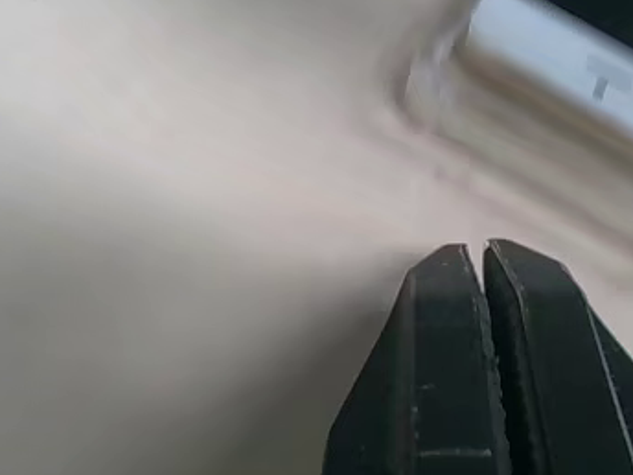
<question>nearer the camera? the spot at pixel (597, 72) or the spot at pixel (521, 317)</question>
<answer>The spot at pixel (521, 317).</answer>
<question>From the camera's point of view, is the spot at pixel (411, 148) more than 17 cm away?</question>
<answer>No.</answer>
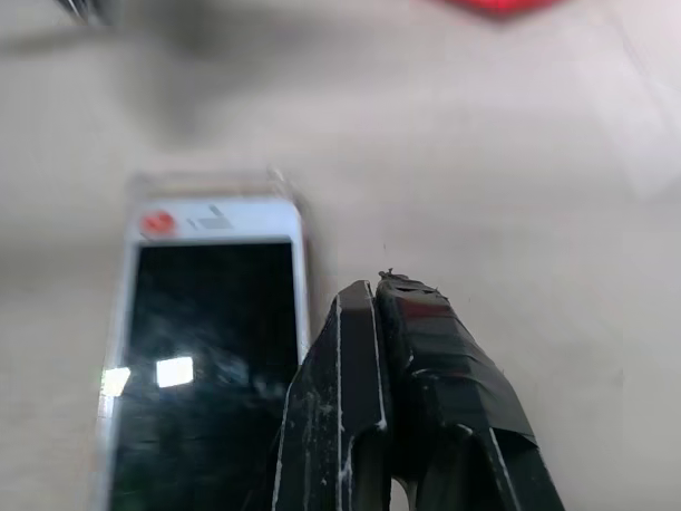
<question>nearer the camera? the spot at pixel (399, 323) or the phone at (205, 337)</question>
<answer>The spot at pixel (399, 323).</answer>
<question>From the camera's point of view, is the spot at pixel (216, 210) more than 30 cm away?</question>
<answer>No.</answer>
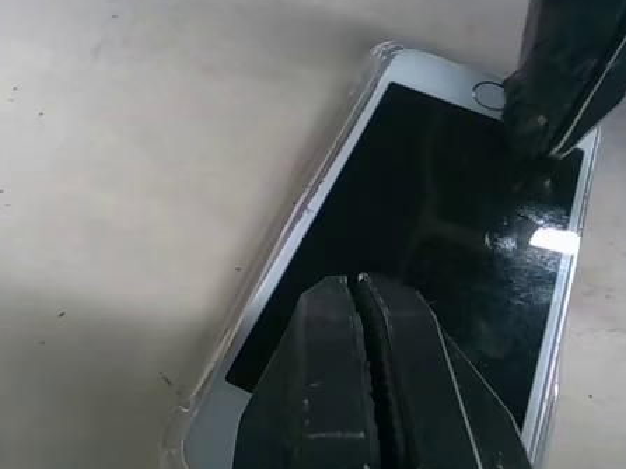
<question>nearer the camera? the white smartphone at (443, 231) or the spot at pixel (339, 368)</question>
<answer>The spot at pixel (339, 368).</answer>
<question>From the camera's point of view, is the spot at pixel (621, 62) more than 16 cm away?</question>
<answer>No.</answer>
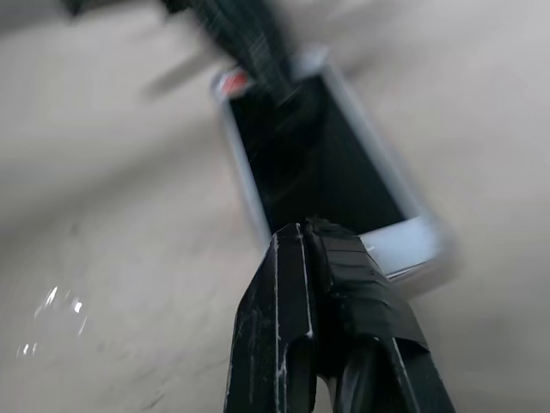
<question>nearer the camera? the spot at pixel (389, 302) or the spot at pixel (59, 279)</question>
<answer>The spot at pixel (389, 302).</answer>
<question>From the camera's point of view, is the spot at pixel (430, 272) more than 8 cm away?</question>
<answer>Yes.</answer>
